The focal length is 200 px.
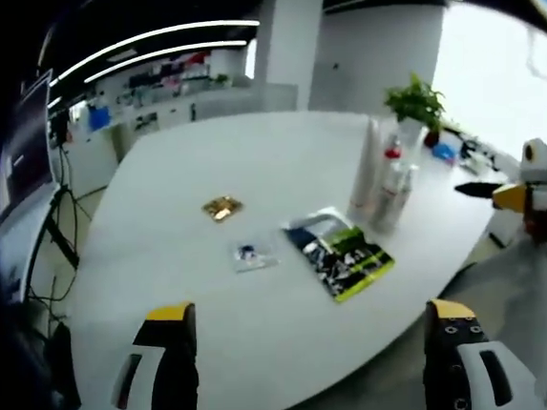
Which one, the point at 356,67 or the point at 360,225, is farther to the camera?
the point at 356,67

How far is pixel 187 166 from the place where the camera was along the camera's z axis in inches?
20.58

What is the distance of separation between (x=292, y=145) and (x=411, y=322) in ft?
1.930

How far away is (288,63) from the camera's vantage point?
2243mm

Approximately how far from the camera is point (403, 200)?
0.941ft

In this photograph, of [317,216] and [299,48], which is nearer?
[317,216]

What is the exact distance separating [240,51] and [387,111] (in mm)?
4197

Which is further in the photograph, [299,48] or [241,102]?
[299,48]

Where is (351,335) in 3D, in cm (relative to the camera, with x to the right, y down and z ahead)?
(8.3, 14.7, 18.1)

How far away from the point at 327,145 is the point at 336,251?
1.557 feet

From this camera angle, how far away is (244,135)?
2.383 ft

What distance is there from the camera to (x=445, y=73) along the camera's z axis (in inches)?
49.10

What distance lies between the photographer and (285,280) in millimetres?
247

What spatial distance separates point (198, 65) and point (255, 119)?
4919 millimetres

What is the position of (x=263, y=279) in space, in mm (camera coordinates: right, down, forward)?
(-14, 96, 250)

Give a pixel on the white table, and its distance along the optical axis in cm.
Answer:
(218,166), 51.4 cm

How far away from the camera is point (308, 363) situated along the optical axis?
0.523 ft

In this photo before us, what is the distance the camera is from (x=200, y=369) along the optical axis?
0.152m
